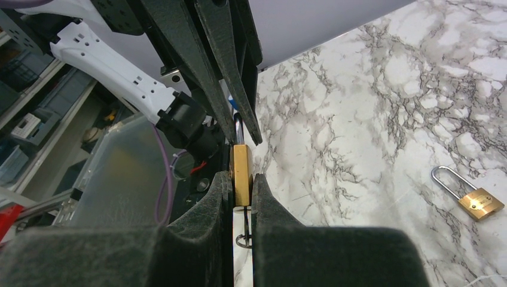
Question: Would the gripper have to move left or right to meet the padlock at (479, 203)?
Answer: Right.

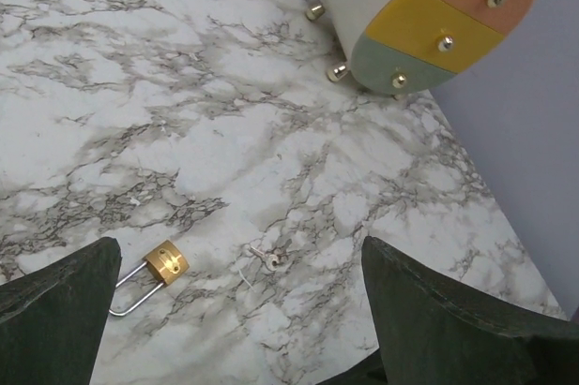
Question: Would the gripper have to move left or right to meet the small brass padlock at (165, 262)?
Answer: Left.

